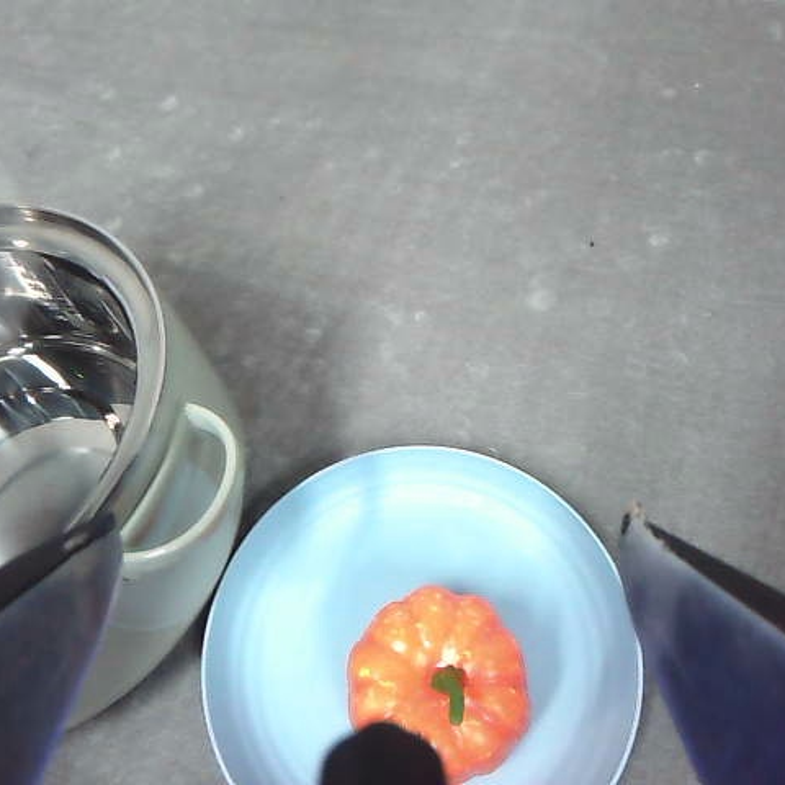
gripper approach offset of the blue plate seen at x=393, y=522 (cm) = 22.2
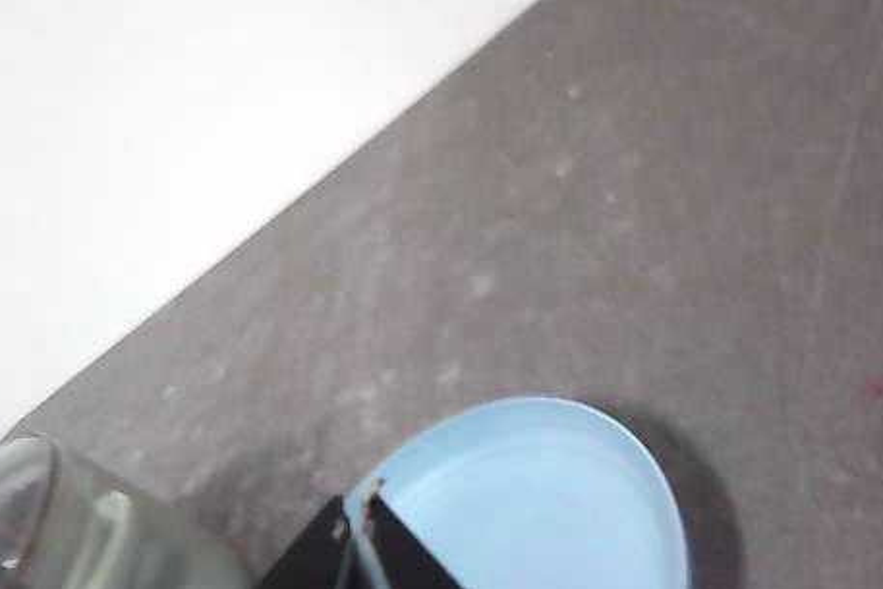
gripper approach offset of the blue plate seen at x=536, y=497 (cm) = 19.3
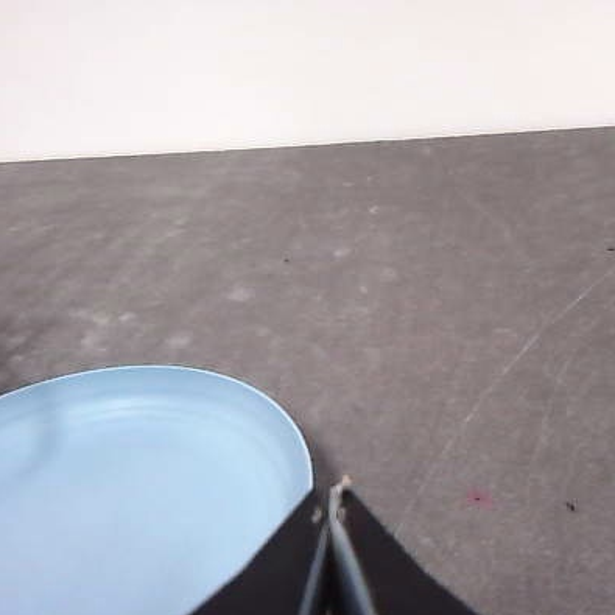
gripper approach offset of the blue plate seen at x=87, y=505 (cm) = 15.5
